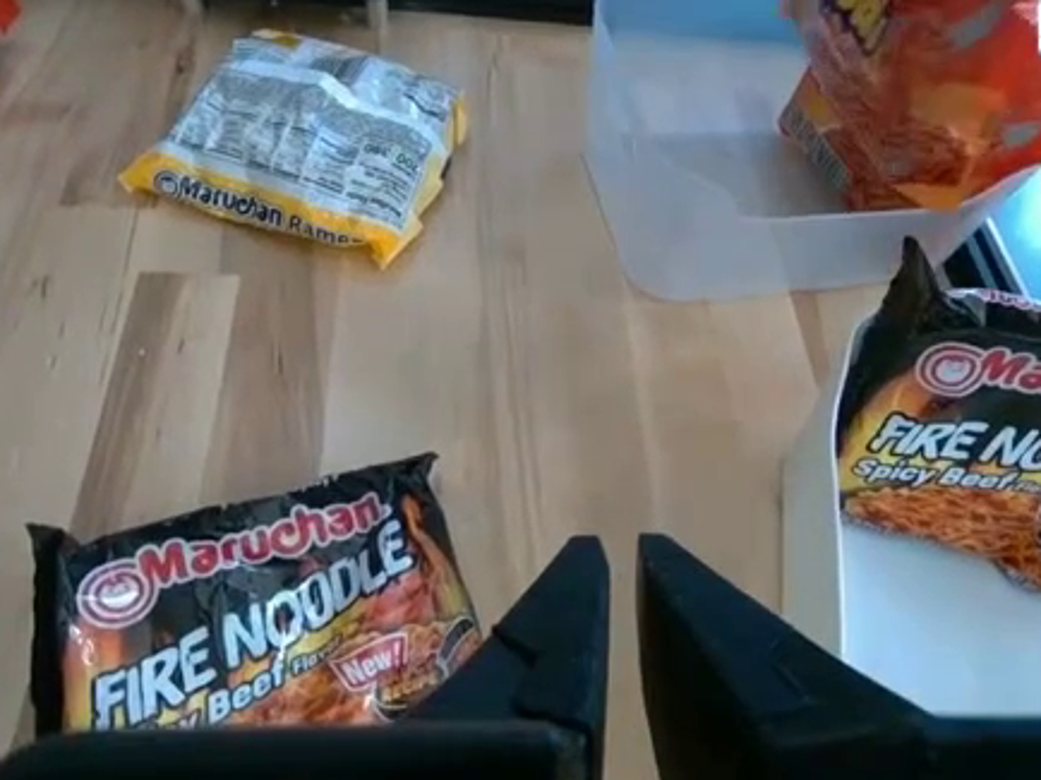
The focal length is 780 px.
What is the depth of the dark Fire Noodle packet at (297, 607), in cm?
23.9
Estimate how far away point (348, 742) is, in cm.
3.6
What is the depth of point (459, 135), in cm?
41.0
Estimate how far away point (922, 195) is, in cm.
35.6
